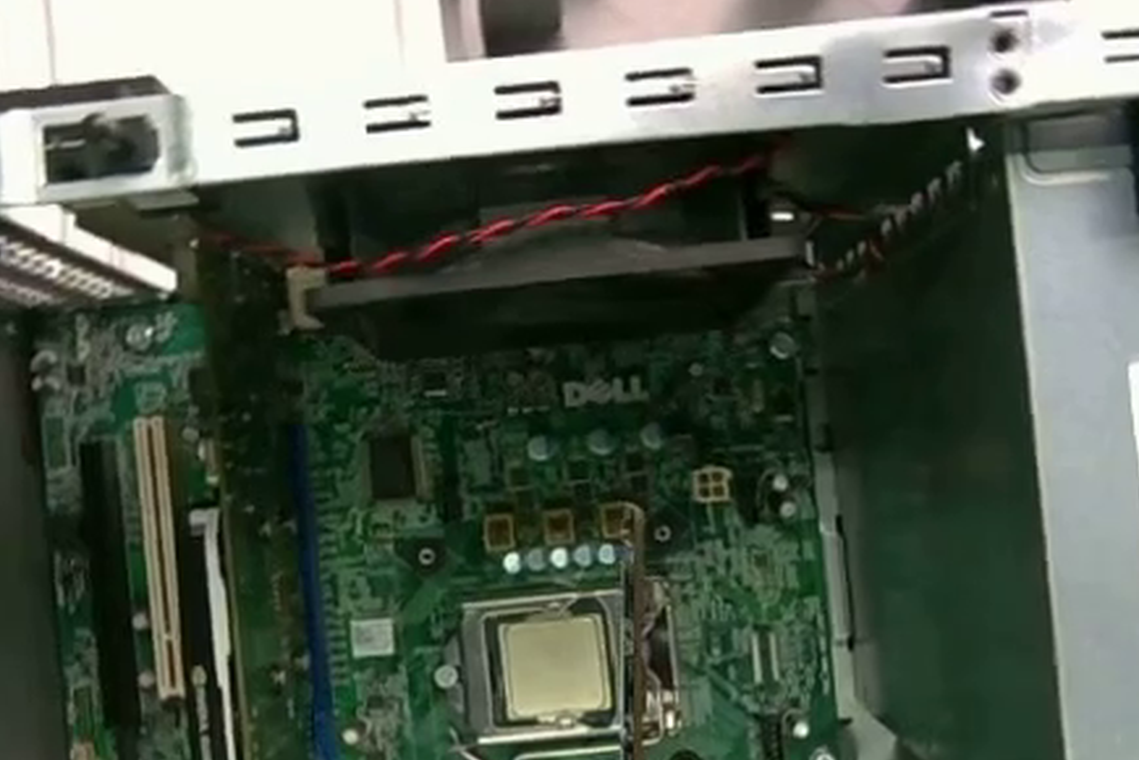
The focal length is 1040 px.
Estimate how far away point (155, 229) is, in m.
0.235
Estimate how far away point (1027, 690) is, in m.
0.201
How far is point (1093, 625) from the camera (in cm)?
18.7
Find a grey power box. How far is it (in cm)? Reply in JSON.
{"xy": [1137, 698], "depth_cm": 18.7}
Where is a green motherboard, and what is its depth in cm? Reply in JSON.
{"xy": [352, 614], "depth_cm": 32.8}
